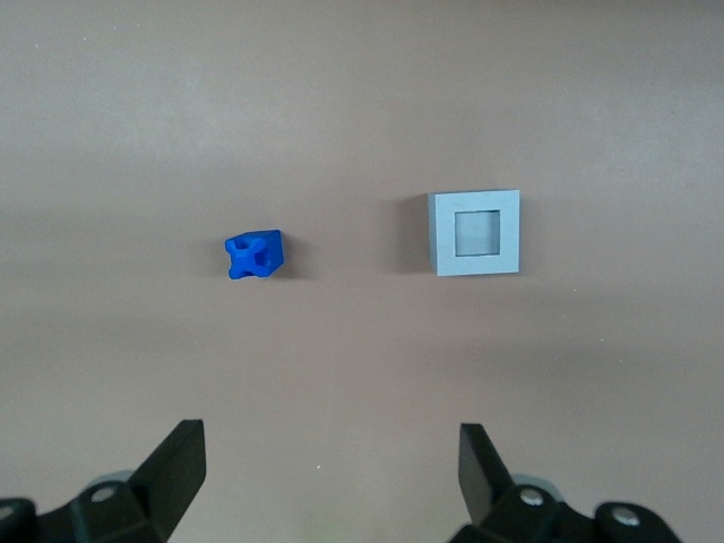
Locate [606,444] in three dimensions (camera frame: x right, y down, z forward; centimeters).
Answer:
(33.7, 24.2, 60.8)

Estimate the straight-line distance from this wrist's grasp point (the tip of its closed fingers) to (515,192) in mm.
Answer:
375

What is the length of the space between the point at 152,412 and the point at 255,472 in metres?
0.170

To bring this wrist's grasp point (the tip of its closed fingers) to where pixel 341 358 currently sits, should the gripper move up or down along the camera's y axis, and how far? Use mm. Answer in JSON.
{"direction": "down", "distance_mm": 63}

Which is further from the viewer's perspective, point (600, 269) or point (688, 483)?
point (688, 483)

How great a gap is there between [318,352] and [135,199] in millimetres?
308

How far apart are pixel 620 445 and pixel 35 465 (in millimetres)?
844

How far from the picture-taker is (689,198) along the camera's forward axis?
1.765 ft

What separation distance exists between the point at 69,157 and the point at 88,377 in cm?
29.8

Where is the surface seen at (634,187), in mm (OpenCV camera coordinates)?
(331, -106, 536)

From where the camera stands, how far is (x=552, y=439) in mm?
608

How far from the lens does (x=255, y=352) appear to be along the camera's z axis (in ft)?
1.941

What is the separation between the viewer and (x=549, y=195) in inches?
21.28

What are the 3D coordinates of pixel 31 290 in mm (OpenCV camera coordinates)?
(-452, 24, 580)

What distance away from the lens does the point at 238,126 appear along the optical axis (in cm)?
53.3

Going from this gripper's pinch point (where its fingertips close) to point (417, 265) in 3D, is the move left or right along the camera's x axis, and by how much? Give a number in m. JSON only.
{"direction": "right", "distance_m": 0.075}

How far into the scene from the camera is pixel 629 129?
52.3 cm

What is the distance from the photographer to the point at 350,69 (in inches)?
20.35

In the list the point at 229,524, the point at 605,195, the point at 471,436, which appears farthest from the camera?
the point at 229,524

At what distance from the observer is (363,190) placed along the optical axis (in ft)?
1.789

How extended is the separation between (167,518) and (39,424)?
0.670 meters

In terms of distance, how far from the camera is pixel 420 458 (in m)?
0.619

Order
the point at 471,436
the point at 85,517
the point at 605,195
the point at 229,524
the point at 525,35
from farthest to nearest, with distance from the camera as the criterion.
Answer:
the point at 229,524
the point at 605,195
the point at 525,35
the point at 471,436
the point at 85,517

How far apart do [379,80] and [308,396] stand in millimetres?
421

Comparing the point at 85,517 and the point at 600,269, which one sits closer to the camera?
the point at 85,517

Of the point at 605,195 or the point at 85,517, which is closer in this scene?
the point at 85,517

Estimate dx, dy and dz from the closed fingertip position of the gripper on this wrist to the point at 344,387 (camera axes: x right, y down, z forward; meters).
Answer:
(-0.021, 0.105, 0.445)
